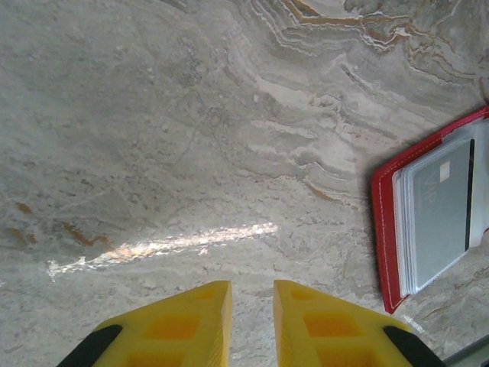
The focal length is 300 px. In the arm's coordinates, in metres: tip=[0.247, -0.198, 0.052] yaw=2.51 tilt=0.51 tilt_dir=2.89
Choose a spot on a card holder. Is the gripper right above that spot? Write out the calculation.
Card holder: pixel (394, 255)
Going straight down, the gripper lands at: (208, 244)
Gap right in the picture ≈ 0.111 m
Gap up in the picture ≈ -0.030 m
Picture right, in the arm's axes = (cos(yaw), sin(yaw)) = (cos(2.51), sin(2.51)) = (-0.807, 0.590)
Picture up, in the arm's axes = (-sin(yaw), cos(yaw)) = (-0.590, -0.807)
Move = gap right × picture right + gap up × picture up = 0.111 × (-0.807, 0.590) + (-0.030) × (-0.590, -0.807) = (-0.072, 0.090) m
New position = tip + move = (0.247, -0.198) + (-0.072, 0.090) = (0.175, -0.108) m
Length of the move = √((-0.072)² + 0.090²) = 0.115 m
Lined up (within 0.02 m)? 0.115 ≥ 0.02, so no
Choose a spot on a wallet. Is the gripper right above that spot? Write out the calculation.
Wallet: pixel (430, 191)
Going straight down, the gripper lands at: (208, 244)
Gap right in the picture ≈ 0.139 m
Gap up in the picture ≈ 0.005 m
Picture right, in the arm's axes = (cos(yaw), sin(yaw)) = (cos(2.51), sin(2.51)) = (-0.807, 0.590)
Picture up, in the arm's axes = (-sin(yaw), cos(yaw)) = (-0.590, -0.807)
Move = gap right × picture right + gap up × picture up = 0.139 × (-0.807, 0.590) + 0.005 × (-0.590, -0.807) = (-0.115, 0.078) m
New position = tip + move = (0.247, -0.198) + (-0.115, 0.078) = (0.132, -0.120) m
Length of the move = √((-0.115)² + 0.078²) = 0.139 m
Lined up (within 0.02 m)? 0.139 ≥ 0.02, so no
